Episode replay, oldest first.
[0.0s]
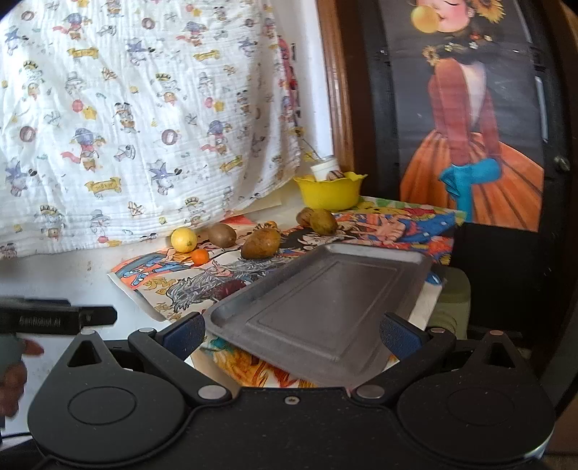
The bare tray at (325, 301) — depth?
About 0.328 m from the camera.
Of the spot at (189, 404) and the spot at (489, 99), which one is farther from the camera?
I'd go with the spot at (489, 99).
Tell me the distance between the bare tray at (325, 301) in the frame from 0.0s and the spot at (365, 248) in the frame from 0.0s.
Roughly 0.167 m.
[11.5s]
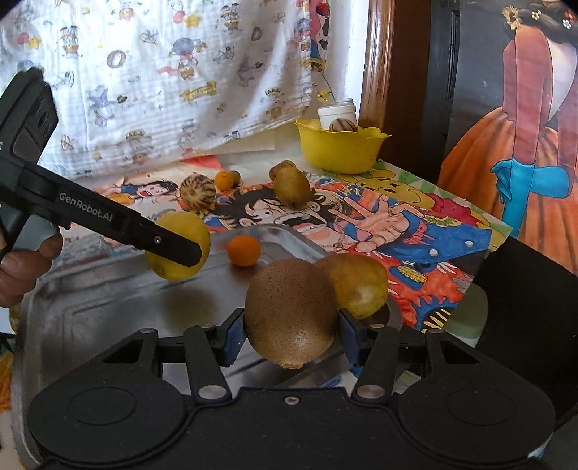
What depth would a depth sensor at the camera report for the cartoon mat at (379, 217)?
Its depth is about 0.363 m.
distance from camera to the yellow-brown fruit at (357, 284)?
The depth is 0.182 m.
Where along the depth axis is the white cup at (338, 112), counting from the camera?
I'd estimate 0.496 m.
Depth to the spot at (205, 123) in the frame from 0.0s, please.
The depth is 0.538 m.
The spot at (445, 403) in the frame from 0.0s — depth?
Close to 0.047 m.
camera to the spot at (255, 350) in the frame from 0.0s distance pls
Roughly 0.226 m.
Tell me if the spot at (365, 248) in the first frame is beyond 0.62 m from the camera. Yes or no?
no
